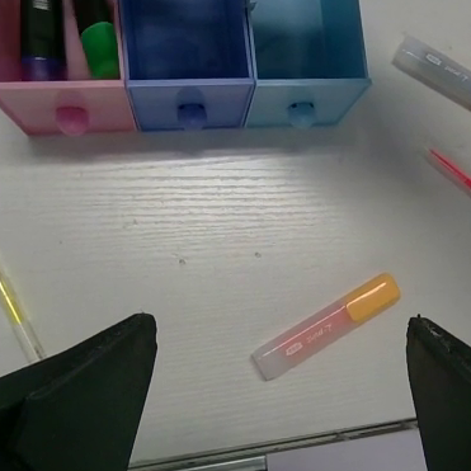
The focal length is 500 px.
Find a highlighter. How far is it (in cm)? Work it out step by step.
Pixel: (329, 324)
Edges: (259, 368), (395, 282)
Size in pixels = sqrt((395 - 259)**2 + (368 - 282)**2) = 161 px
True size ~ 11.8 cm
Distance from the camera = focal length * true size / size in pixels = 500 * 11.8 / 161 = 36.6 cm
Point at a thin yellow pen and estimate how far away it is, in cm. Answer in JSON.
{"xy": [22, 329], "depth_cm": 32.4}
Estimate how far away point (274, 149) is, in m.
0.372
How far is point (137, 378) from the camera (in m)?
0.134
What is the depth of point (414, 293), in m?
0.385
